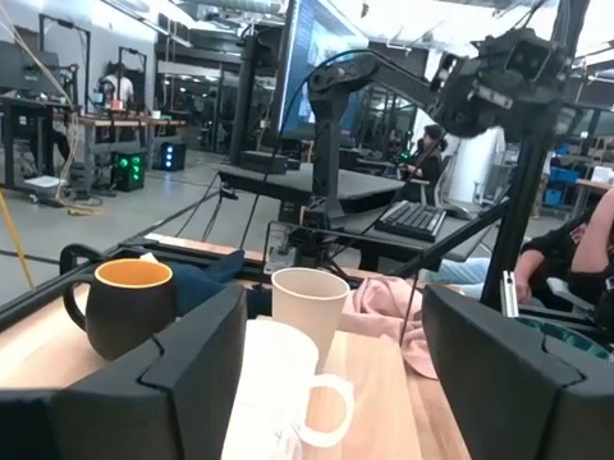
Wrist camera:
- Relative to the gripper's fingertips, what are the x, y and z of the cup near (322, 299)? Camera axes x right, y up, z backward; units m.
= 0.014, -0.046, -0.302
- In the camera's frame, with x right, y up, z backward, what is the (x, y, z) position of the dark mug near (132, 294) in m?
= -0.186, -0.068, -0.462
